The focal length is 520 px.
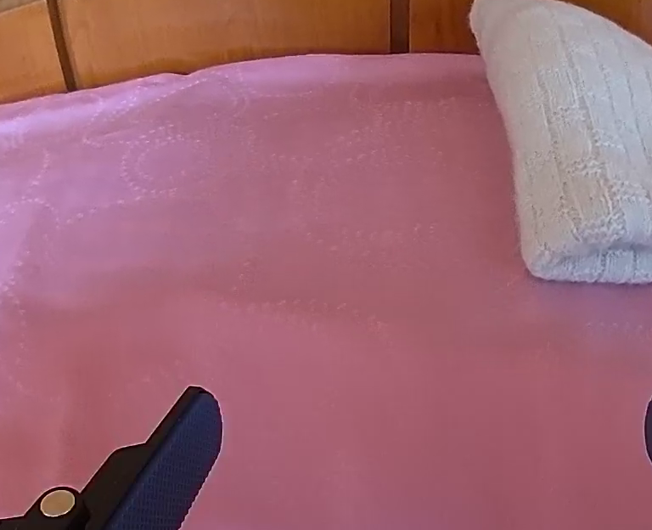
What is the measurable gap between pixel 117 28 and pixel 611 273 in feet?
1.762

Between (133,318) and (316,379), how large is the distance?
107 millimetres

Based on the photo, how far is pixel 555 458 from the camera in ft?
0.578

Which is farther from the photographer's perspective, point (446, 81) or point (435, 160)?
point (446, 81)

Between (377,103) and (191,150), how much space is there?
0.496 feet

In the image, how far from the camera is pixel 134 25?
50.6 cm

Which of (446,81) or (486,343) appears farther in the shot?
(446,81)

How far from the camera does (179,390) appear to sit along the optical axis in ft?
0.740

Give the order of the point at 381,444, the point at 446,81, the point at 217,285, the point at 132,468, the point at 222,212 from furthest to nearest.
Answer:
1. the point at 446,81
2. the point at 222,212
3. the point at 217,285
4. the point at 381,444
5. the point at 132,468

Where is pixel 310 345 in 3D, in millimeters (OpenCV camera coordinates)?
(-8, 36, 235)

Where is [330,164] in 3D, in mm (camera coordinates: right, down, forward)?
(2, -66, 345)

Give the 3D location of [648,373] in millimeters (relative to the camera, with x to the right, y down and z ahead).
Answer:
(135, 48, 191)

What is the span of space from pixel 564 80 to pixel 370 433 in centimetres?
20.0

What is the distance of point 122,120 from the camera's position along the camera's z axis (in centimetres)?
44.3

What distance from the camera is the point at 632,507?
0.153 m

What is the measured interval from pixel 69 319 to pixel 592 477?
26.6cm

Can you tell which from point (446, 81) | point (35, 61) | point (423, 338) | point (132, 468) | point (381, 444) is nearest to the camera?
point (132, 468)

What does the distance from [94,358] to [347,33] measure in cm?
38.8

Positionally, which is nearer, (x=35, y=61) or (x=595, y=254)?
(x=595, y=254)

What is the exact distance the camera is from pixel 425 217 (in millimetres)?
291

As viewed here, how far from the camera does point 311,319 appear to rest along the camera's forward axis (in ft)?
0.808

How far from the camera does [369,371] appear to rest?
22.0 cm

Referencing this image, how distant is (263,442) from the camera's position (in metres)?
0.203
